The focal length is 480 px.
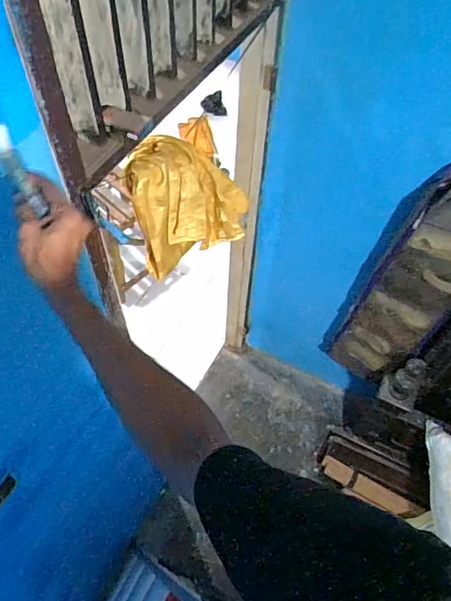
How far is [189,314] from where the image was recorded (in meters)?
2.566

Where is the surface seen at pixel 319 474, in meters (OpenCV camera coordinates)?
(0.413, 0.763, 2.070)

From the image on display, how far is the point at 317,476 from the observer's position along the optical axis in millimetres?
2080

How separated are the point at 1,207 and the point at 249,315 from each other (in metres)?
1.654

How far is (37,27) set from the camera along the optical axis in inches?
23.84

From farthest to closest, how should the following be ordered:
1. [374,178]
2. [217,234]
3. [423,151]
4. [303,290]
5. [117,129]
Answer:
1. [303,290]
2. [374,178]
3. [423,151]
4. [217,234]
5. [117,129]

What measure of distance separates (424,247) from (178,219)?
806 millimetres

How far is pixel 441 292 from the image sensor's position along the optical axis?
4.919 ft

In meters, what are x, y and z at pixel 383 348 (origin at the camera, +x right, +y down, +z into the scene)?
(0.586, 0.179, 1.765)

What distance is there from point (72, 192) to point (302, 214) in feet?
3.750

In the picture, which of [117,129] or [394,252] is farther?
[394,252]

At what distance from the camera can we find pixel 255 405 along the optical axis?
2.254m

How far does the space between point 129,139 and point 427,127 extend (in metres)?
0.863

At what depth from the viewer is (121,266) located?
2466 mm

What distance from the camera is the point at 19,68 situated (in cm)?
60.2

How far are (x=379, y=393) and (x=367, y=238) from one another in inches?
25.30

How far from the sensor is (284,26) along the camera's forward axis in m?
1.208

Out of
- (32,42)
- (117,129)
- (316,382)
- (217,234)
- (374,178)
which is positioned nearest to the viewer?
(32,42)

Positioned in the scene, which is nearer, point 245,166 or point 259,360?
point 245,166

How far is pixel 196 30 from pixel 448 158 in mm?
714

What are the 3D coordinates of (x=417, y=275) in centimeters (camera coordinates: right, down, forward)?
(60.8, -7.7, 150.6)

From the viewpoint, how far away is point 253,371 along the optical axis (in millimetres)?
2273

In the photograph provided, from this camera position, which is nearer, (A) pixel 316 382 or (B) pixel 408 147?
(B) pixel 408 147
